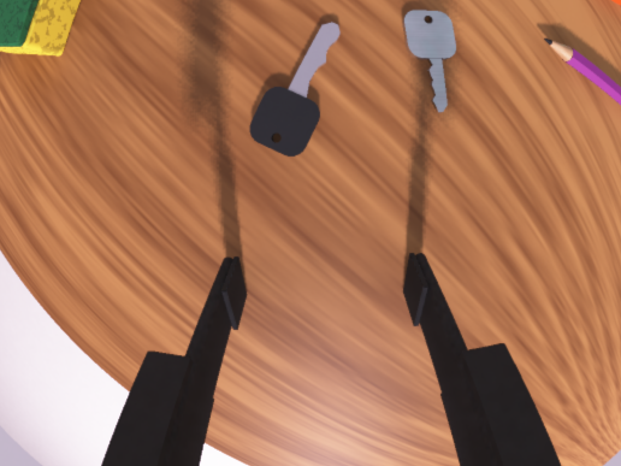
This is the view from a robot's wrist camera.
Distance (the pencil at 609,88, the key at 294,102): 17.2 centimetres.
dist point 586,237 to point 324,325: 16.1 centimetres.
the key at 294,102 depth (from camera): 11.2 centimetres.
